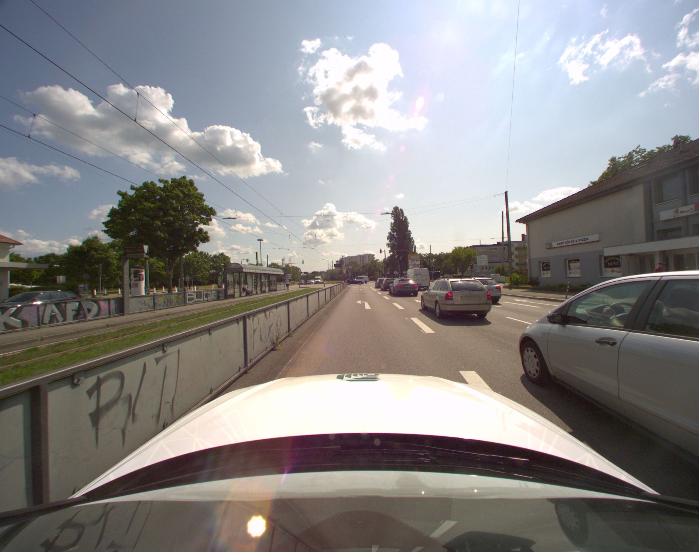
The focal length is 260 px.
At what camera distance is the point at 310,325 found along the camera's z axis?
8094 millimetres

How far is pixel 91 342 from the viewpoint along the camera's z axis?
7.35 meters

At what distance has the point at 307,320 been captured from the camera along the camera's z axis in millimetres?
8820

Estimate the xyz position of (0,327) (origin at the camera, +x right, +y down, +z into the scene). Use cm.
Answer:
(-1115, 163, 824)

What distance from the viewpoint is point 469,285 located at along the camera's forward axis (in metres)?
9.54

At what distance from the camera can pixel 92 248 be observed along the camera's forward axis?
39182mm

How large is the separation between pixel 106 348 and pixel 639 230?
83.2ft

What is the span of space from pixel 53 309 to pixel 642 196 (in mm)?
29298

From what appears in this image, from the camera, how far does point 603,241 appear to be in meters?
18.0

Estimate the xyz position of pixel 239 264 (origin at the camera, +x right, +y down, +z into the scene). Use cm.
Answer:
(-986, -89, 2246)

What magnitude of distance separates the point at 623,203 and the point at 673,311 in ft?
69.4

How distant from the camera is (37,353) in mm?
6338

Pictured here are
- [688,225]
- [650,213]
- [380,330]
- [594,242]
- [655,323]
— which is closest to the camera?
[655,323]

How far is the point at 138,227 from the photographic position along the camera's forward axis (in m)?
25.2

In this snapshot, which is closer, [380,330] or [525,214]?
[380,330]

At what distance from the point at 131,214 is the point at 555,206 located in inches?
1435

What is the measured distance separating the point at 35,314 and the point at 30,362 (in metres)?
5.56

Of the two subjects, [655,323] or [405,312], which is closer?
[655,323]

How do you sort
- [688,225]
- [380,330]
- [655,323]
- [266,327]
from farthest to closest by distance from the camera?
[688,225] → [380,330] → [266,327] → [655,323]

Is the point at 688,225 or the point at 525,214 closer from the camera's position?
the point at 688,225

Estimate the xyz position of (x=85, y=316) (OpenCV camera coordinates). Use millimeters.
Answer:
(-11096, 1715, 10789)

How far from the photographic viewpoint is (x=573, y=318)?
9.95ft

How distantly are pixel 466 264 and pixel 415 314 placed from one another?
76.3 metres
